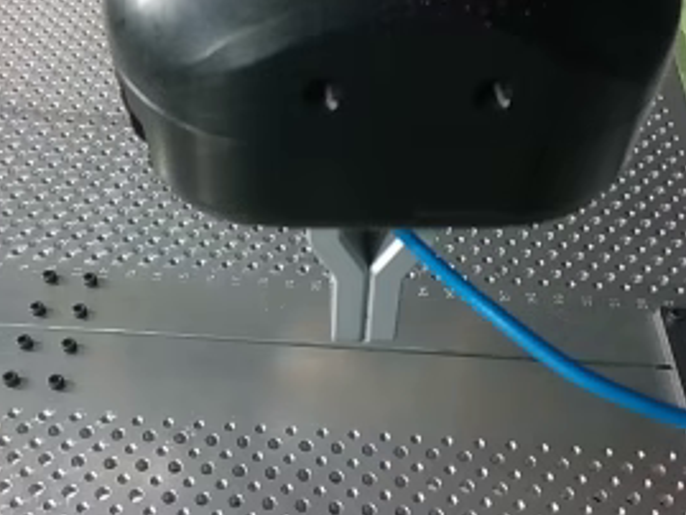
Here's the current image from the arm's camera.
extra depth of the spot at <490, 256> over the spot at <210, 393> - 3.9 in
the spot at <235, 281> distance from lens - 22.7 in
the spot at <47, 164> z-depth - 25.6 in
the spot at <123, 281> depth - 22.4 in
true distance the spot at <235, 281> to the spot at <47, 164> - 8.3 in
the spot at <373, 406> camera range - 20.0 in
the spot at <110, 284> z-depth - 22.3 in
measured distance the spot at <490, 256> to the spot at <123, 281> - 11.0 in
